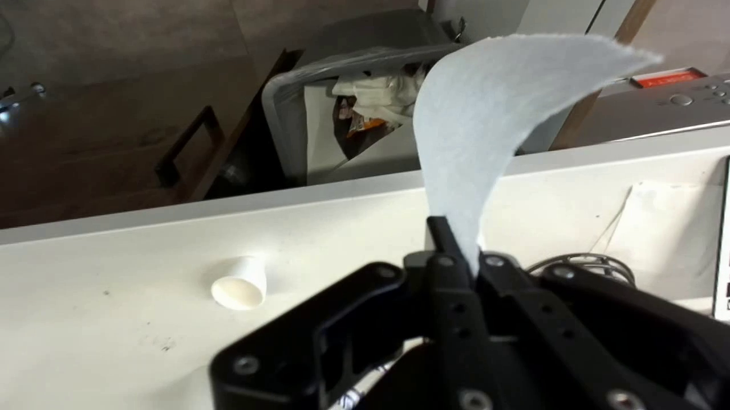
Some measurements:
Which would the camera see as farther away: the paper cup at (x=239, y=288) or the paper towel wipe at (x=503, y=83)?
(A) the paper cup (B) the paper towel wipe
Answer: (A)
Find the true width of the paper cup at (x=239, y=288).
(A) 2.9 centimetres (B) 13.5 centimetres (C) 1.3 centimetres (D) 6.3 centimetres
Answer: (D)
